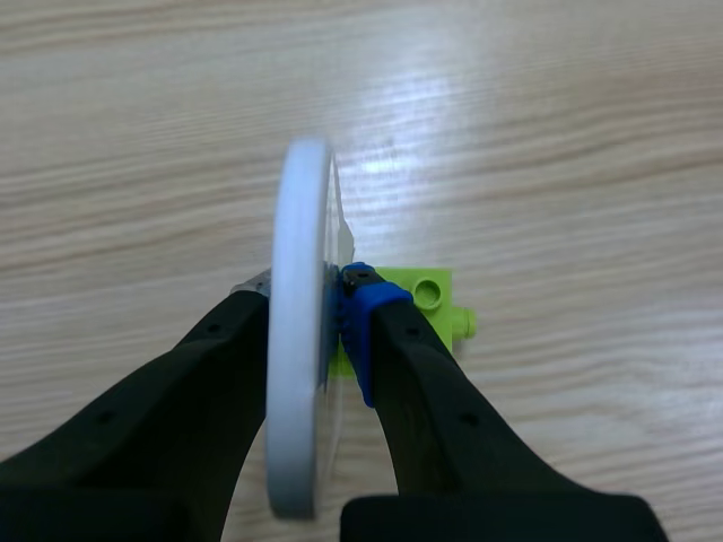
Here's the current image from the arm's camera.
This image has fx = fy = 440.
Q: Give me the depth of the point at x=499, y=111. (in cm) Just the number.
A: 18.6
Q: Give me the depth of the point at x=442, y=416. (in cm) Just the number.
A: 6.4
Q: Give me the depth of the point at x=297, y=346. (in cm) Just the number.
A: 7.1
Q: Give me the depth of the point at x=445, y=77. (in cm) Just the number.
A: 18.9
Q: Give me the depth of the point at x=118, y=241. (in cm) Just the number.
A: 16.9
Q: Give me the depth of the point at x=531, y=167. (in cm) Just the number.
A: 18.0
